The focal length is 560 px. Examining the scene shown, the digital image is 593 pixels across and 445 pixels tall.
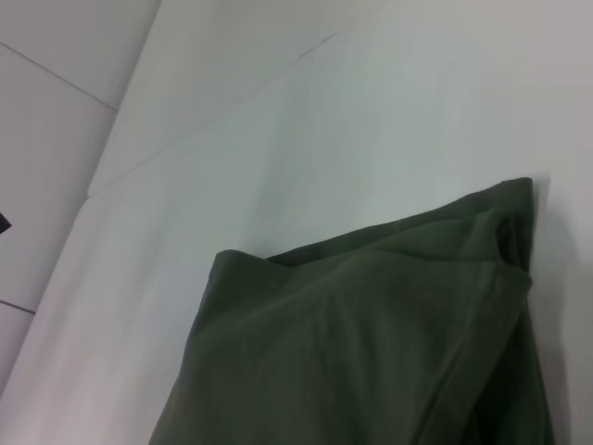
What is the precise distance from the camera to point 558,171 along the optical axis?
0.27m

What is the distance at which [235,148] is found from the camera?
0.57m

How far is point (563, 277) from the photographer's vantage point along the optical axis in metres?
0.24

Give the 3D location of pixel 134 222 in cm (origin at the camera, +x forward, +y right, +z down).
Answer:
(71.1, -21.0, -0.4)

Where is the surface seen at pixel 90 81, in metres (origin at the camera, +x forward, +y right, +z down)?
(1.037, -0.387, -0.264)

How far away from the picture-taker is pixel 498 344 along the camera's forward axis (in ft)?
0.71

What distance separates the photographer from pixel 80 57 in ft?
3.38

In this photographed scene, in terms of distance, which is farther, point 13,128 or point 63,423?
point 13,128

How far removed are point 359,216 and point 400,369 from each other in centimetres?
15.2

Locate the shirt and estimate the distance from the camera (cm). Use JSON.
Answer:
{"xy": [371, 351], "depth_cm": 24.9}

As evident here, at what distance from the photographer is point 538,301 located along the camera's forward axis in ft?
0.81

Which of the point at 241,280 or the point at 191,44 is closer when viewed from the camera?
the point at 241,280

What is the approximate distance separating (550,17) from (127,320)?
47.2 centimetres

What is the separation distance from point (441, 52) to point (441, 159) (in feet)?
0.30

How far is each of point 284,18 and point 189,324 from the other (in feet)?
1.15

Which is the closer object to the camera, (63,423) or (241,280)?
(241,280)

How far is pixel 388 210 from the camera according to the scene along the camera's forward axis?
13.73 inches

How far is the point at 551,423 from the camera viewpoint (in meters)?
0.22
